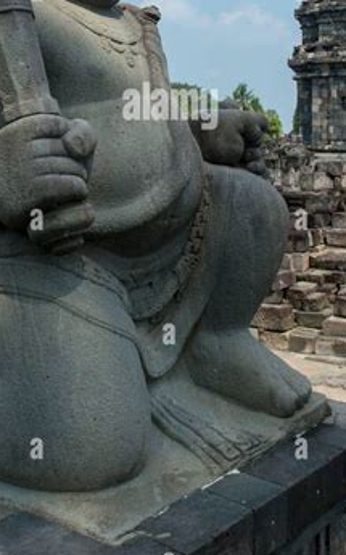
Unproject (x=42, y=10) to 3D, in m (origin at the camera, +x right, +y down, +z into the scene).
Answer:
(-0.45, -0.92, 2.53)

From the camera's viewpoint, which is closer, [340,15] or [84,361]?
[84,361]

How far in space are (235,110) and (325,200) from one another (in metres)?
13.3

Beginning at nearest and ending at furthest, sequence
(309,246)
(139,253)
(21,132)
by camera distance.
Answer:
1. (21,132)
2. (139,253)
3. (309,246)

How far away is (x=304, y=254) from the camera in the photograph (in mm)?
10857

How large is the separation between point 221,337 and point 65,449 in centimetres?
87

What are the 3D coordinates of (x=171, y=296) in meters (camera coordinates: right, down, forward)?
(-0.01, 0.07, 2.93)

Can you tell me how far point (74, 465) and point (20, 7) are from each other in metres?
1.41

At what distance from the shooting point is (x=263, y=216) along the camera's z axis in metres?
2.91

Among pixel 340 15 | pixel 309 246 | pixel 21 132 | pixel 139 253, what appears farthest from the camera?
pixel 340 15

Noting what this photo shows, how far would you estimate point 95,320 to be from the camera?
2501 mm

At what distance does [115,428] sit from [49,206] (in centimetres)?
70

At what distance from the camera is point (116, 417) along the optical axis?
244 cm

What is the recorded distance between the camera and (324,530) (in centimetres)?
317

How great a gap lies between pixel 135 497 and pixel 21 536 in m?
0.38

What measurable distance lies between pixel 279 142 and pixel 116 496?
3998 cm

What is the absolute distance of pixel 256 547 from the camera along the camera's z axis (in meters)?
2.55

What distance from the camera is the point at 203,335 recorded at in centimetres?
306

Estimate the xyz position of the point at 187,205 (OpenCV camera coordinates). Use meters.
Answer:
(0.05, -0.26, 2.74)

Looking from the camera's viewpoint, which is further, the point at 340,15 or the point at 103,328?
the point at 340,15

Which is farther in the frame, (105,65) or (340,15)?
(340,15)

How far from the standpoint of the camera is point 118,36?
2674 mm

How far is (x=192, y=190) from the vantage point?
2.75 metres
